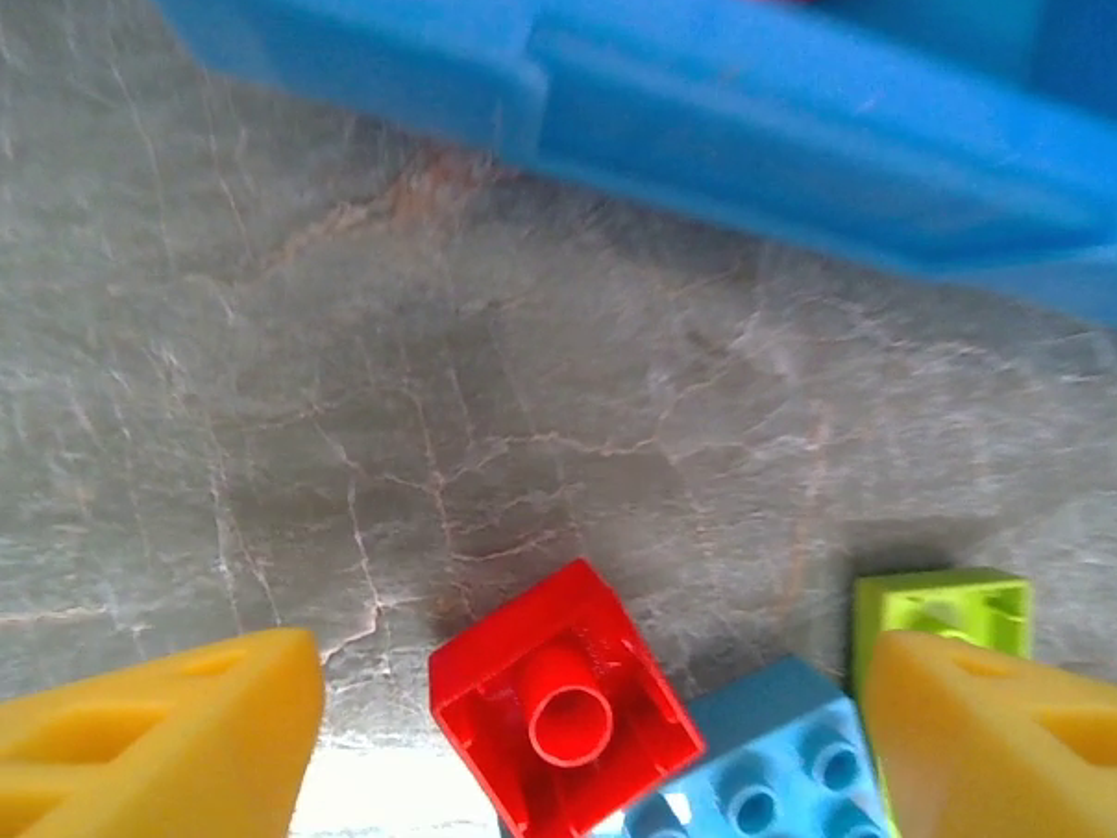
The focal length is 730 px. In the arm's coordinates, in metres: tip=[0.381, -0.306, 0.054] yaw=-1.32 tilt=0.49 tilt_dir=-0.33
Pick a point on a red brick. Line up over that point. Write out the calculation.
Red brick: pixel (564, 700)
Where the gripper would land: (558, 616)
Error right in the image ≈ 0.001 m
Error up in the image ≈ -0.015 m
Image right, in the arm's axes = (cos(yaw), sin(yaw)) = (cos(-1.32), sin(-1.32)) = (0.248, -0.969)
Image up, in the arm's axes = (-sin(yaw), cos(yaw)) = (0.969, 0.248)
Move = error right × image right + error up × image up = 0.001 × (0.248, -0.969) + (-0.015) × (0.969, 0.248) = (-0.014, -0.005) m
Goal = tip + move = (0.381, -0.306) + (-0.014, -0.005) = (0.367, -0.311) m
Length of the move = √((-0.014)² + (-0.005)²) = 0.015 m
Lined up already (within 0.02 m)? 0.015 < 0.02, so yes
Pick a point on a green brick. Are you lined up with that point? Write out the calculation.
Green brick: pixel (945, 613)
Where the gripper would land: (558, 616)
Error right in the image ≈ 0.079 m
Error up in the image ≈ -0.011 m
Image right, in the arm's axes = (cos(yaw), sin(yaw)) = (cos(-1.32), sin(-1.32)) = (0.248, -0.969)
Image up, in the arm's axes = (-sin(yaw), cos(yaw)) = (0.969, 0.248)
Move = error right × image right + error up × image up = 0.079 × (0.248, -0.969) + (-0.011) × (0.969, 0.248) = (0.009, -0.079) m
Goal = tip + move = (0.381, -0.306) + (0.009, -0.079) = (0.390, -0.385) m
Length of the move = √(0.009² + (-0.079)²) = 0.080 m
Lined up (within 0.02 m)? 0.080 ≥ 0.02, so no
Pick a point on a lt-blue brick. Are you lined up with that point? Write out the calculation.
Lt-blue brick: pixel (766, 774)
Where the gripper would land: (558, 616)
Error right in the image ≈ 0.035 m
Error up in the image ≈ -0.031 m
Image right, in the arm's axes = (cos(yaw), sin(yaw)) = (cos(-1.32), sin(-1.32)) = (0.248, -0.969)
Image up, in the arm's axes = (-sin(yaw), cos(yaw)) = (0.969, 0.248)
Move = error right × image right + error up × image up = 0.035 × (0.248, -0.969) + (-0.031) × (0.969, 0.248) = (-0.021, -0.042) m
Goal = tip + move = (0.381, -0.306) + (-0.021, -0.042) = (0.360, -0.348) m
Length of the move = √((-0.021)² + (-0.042)²) = 0.047 m
Lined up (within 0.02 m)? 0.047 ≥ 0.02, so no
